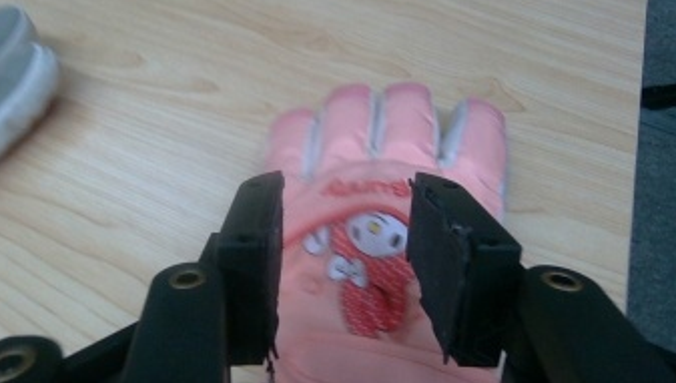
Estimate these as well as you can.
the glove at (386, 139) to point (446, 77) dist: 10.1 cm
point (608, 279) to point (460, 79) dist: 13.0 cm
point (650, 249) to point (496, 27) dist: 85.4 cm
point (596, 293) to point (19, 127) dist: 23.4 cm
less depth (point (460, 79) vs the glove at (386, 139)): the glove at (386, 139)
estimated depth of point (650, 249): 92.4 cm
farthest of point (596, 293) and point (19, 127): point (19, 127)
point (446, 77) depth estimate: 26.3 cm
